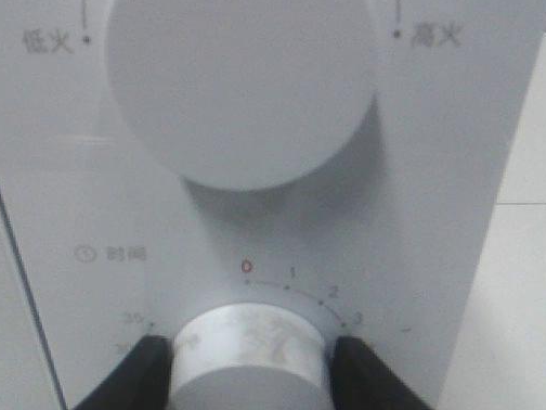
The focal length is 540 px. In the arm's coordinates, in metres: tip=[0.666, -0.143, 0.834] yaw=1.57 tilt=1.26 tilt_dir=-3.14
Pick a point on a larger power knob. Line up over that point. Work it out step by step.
Larger power knob: at (241, 81)
Spot straight below the gripper: (249, 376)
Error right in the image ≈ -0.003 m
Error up in the image ≈ -0.007 m, after correcting for the viewing angle (in raw pixels, the point is above the landing spot)
Image right, in the arm's axes = (cos(yaw), sin(yaw)) = (cos(1.57), sin(1.57)) = (0.001, 1.000)
Image up, in the arm's axes = (-sin(yaw), cos(yaw)) = (-1.000, 0.001)
Move = error right × image right + error up × image up = -0.003 × (0.001, 1.000) + (-0.007) × (-1.000, 0.001) = (0.007, -0.003) m
Goal = tip + move = (0.666, -0.143) + (0.007, -0.003) = (0.673, -0.146) m
Length of the move = √(0.007² + (-0.003)²) = 0.008 m
Lined up before moving (within 0.02 m)? 0.008 < 0.02, so yes
